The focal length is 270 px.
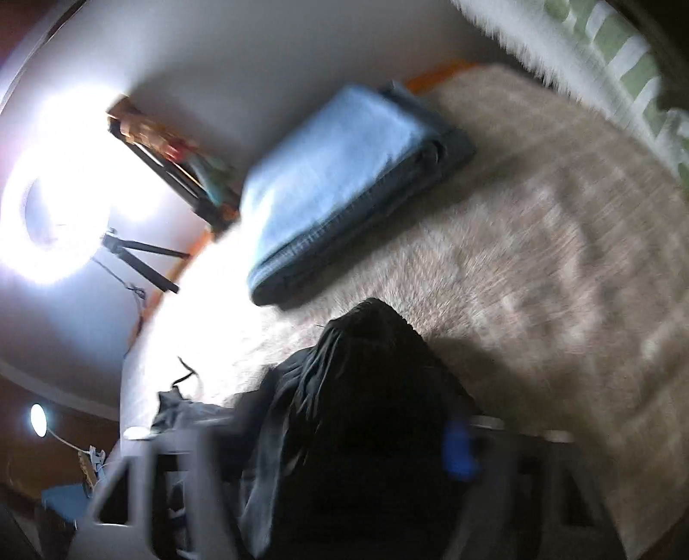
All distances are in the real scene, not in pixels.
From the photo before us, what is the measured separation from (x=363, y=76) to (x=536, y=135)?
29.7 centimetres

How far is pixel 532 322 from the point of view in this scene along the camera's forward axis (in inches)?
5.22

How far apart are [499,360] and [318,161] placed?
26.4 cm

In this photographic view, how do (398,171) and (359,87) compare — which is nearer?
(398,171)

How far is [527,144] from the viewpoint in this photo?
175 millimetres

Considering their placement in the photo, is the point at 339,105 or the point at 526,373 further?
the point at 339,105

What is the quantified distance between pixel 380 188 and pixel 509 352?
0.491ft

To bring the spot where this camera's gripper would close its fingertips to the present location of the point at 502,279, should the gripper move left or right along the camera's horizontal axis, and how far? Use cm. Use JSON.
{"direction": "right", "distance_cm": 10.1}

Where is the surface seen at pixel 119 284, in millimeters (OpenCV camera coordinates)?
(-556, -34, 475)

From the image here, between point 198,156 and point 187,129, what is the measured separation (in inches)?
2.72

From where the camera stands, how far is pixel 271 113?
0.346m

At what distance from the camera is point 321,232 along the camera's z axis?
21.5 cm

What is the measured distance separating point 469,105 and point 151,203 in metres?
0.549

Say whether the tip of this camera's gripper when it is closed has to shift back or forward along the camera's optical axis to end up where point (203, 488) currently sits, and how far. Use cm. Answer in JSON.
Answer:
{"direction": "back", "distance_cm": 8.2}

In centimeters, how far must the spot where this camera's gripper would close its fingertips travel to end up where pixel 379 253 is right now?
11.9

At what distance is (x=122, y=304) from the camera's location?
52.8 cm

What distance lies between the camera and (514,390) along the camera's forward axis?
12.4 centimetres

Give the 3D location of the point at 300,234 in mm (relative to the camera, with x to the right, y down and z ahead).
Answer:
(-40, -56, 227)

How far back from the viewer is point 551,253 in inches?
5.46

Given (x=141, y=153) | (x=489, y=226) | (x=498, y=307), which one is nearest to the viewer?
(x=498, y=307)

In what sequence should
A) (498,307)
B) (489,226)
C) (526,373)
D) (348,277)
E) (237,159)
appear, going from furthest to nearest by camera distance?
(237,159)
(348,277)
(489,226)
(498,307)
(526,373)

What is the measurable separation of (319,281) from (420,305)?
101 mm

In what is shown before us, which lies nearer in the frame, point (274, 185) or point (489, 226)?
point (489, 226)

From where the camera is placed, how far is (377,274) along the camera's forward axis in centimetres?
21.2

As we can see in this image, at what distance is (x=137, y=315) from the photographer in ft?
1.900

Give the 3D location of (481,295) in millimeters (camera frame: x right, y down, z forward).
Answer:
(88, -1, 159)

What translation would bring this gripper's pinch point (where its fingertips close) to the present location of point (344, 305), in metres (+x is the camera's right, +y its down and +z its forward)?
(-0.003, -0.030, 0.090)
